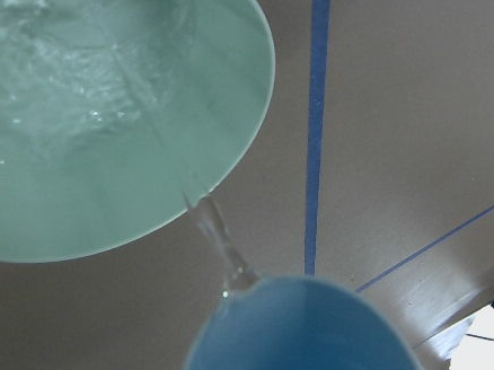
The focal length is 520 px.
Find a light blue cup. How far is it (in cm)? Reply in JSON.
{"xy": [292, 343], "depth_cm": 16.4}
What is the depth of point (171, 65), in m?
0.206
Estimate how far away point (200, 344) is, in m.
0.150
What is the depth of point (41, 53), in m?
0.177
